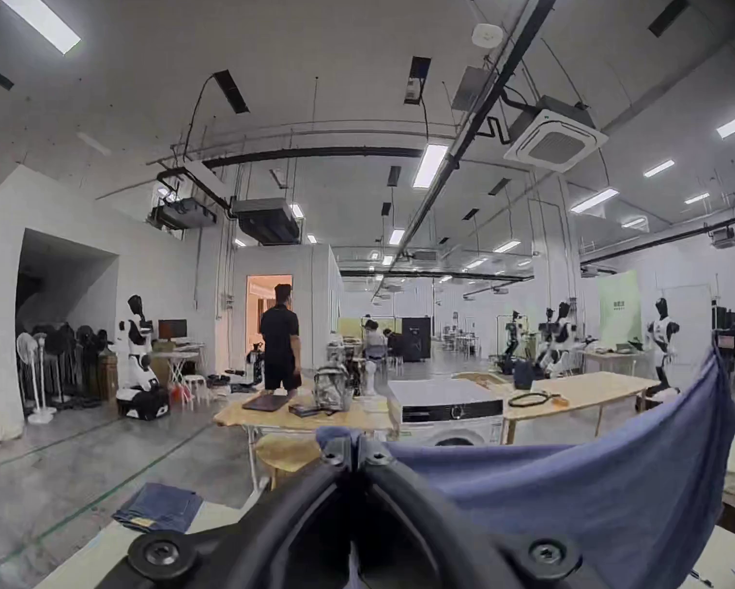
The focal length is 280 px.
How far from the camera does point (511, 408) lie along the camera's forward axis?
1.44m

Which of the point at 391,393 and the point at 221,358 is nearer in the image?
the point at 391,393

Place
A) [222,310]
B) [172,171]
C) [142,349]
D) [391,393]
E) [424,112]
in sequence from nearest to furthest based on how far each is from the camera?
[391,393]
[142,349]
[172,171]
[424,112]
[222,310]

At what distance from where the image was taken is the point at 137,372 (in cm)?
257.5

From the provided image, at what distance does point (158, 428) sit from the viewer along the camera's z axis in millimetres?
2309

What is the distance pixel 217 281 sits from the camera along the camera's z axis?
218.32 inches

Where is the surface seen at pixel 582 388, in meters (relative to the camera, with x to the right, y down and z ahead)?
(1.769, 0.709, 1.723)

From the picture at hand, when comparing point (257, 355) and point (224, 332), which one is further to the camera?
point (224, 332)

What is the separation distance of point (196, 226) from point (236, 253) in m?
1.27

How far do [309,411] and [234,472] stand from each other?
110.8 centimetres

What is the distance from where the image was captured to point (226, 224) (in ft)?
19.11

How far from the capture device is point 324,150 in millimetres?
3745

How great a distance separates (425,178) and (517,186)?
4887mm

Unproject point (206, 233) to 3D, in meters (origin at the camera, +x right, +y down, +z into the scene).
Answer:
(-3.684, -1.483, 5.594)

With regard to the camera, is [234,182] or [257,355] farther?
[234,182]

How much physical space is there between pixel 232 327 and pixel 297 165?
4.49 metres

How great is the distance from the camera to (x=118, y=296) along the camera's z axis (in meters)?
3.37

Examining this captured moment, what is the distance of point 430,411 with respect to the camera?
130.1cm

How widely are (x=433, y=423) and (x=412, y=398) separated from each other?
193mm

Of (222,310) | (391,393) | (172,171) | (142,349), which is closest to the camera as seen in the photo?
(391,393)

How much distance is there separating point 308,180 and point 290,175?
58.0 cm

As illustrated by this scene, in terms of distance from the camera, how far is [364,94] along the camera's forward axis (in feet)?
14.07

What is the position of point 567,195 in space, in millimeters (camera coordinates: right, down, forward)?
(5471, -2814, 6044)
